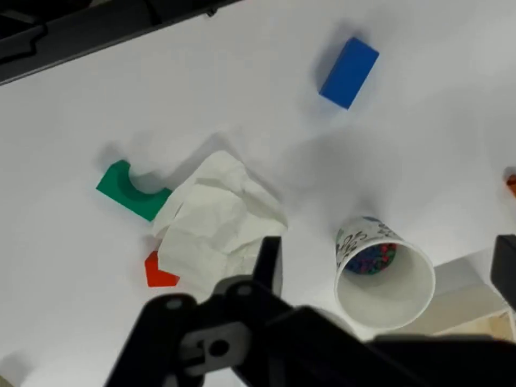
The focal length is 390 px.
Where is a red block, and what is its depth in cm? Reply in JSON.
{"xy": [158, 273], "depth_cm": 41.5}
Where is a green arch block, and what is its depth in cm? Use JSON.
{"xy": [133, 194], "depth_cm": 39.9}
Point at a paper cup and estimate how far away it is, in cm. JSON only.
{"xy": [386, 284], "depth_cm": 40.4}
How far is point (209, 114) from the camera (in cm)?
40.3
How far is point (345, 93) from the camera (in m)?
0.384
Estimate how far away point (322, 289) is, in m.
0.463
